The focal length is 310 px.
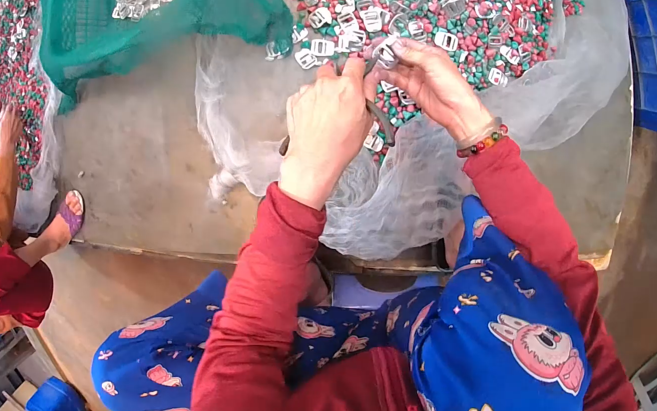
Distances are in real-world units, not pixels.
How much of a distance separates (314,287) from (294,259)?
0.969ft

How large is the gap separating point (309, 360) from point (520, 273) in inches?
11.79

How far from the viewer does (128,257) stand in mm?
810

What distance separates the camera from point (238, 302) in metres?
0.272

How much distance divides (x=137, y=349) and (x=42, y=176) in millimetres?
652

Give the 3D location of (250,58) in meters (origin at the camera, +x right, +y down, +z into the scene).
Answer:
(-0.133, -0.263, 0.489)

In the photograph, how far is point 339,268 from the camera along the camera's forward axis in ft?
2.020

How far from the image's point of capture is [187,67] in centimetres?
48.4

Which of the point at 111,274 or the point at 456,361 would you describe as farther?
the point at 111,274

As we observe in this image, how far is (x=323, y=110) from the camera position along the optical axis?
25.7cm

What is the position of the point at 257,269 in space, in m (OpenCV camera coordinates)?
(-0.064, 0.059, 0.272)

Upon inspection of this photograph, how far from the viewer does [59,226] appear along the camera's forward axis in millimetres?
578

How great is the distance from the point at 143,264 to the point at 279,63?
0.731 meters

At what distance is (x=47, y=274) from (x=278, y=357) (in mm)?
821

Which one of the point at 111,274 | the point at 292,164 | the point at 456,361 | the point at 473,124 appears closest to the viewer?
the point at 456,361

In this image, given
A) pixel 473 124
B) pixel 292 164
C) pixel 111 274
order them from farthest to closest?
pixel 111 274, pixel 473 124, pixel 292 164

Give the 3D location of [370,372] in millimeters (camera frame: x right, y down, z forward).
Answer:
(41, 146, 240)

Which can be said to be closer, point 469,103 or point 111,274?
point 469,103

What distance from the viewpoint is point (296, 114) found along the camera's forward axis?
0.270 metres

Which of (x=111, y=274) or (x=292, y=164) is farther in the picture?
(x=111, y=274)

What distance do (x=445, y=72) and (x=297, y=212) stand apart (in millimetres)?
208

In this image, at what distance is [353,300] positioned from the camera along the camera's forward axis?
0.580 m

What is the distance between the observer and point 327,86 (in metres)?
0.258
